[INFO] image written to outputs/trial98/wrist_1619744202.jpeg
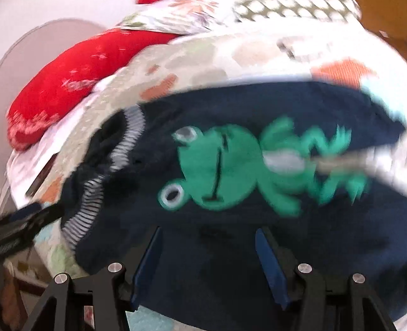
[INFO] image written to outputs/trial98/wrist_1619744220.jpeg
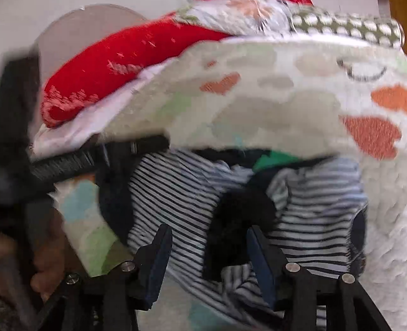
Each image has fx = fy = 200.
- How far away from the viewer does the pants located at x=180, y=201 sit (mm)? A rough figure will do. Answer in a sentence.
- The pants located at x=180, y=201 lie at roughly 207 mm from the camera.
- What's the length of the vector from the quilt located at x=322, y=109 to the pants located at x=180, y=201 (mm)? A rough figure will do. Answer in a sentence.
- The real-world distance between the quilt located at x=322, y=109 and the pants located at x=180, y=201 is approximately 231 mm.
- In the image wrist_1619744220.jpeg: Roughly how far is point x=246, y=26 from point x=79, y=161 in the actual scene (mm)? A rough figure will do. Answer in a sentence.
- The 3D distance between point x=246, y=26 and point x=79, y=161 comes to 692 mm.
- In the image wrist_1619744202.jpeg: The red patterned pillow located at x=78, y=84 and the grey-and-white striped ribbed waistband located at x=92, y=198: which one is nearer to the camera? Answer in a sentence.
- When the red patterned pillow located at x=78, y=84 and the grey-and-white striped ribbed waistband located at x=92, y=198 are compared by distance to the camera, the closer is the grey-and-white striped ribbed waistband.
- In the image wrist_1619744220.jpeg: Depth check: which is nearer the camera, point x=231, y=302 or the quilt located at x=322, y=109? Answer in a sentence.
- Comparing point x=231, y=302 and the quilt located at x=322, y=109, the smaller distance from the camera belongs to point x=231, y=302.
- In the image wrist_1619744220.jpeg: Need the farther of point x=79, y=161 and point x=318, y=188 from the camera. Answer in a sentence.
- Checking point x=79, y=161 against point x=318, y=188, the farther from the camera turns out to be point x=318, y=188.
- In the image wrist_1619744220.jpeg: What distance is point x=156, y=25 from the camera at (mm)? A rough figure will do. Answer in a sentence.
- The range from the camera to point x=156, y=25 is 619 mm.
